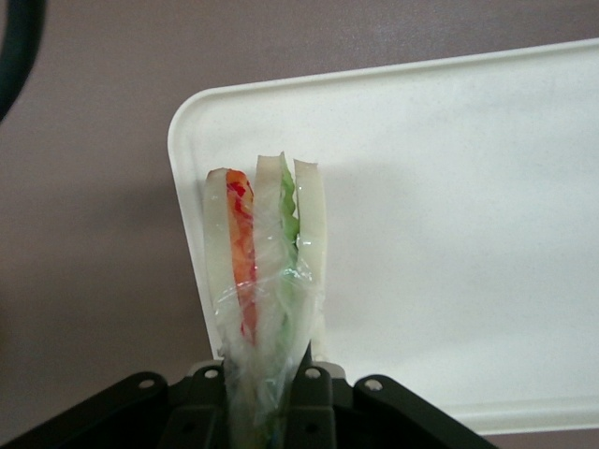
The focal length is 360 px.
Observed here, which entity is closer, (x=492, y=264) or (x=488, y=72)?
(x=488, y=72)

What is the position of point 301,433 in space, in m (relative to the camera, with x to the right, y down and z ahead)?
(0.000, 0.047, 0.084)

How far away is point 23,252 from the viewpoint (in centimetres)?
25.9

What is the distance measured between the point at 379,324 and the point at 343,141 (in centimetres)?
13.1

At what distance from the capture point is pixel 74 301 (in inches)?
10.58

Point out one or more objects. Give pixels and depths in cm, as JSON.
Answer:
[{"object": "sandwich", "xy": [265, 271], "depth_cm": 13.8}]

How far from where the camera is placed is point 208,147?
23.0 centimetres

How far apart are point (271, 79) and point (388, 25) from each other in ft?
0.244

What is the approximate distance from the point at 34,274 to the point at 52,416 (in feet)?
0.421

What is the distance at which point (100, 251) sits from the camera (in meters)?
0.256

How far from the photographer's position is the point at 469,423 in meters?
0.281

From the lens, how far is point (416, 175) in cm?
23.1

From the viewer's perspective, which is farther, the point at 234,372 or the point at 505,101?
the point at 505,101

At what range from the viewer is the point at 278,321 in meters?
0.130

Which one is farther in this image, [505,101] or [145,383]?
[505,101]

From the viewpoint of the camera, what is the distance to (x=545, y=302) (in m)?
0.253

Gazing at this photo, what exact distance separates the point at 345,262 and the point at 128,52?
190mm

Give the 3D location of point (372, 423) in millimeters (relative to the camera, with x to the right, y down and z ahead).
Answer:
(20, 55, 103)
